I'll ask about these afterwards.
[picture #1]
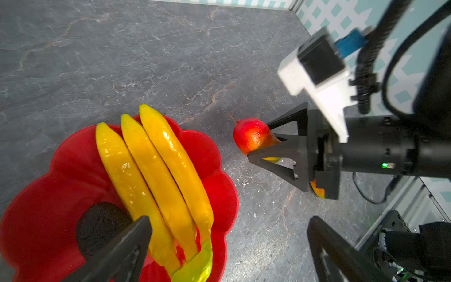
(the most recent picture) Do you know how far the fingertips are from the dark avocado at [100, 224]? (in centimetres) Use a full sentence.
Measured at the fingertips, my distance to the dark avocado at [100, 224] is 17.8 cm.
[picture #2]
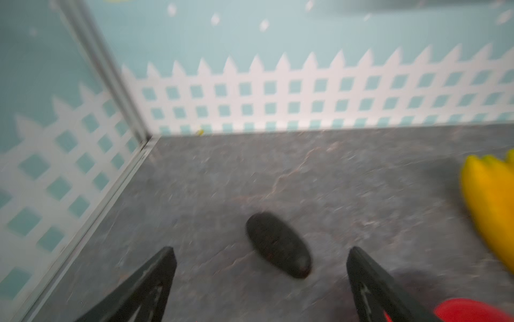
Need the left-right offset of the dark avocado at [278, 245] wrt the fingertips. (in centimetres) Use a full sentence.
Seen from the wrist camera, the dark avocado at [278, 245] is offset from the fingertips by 2.4 cm right.
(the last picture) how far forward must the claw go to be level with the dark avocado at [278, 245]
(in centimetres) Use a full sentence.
Projected onto the approach axis, the distance from the fingertips to the dark avocado at [278, 245] comes to 8.3 cm.
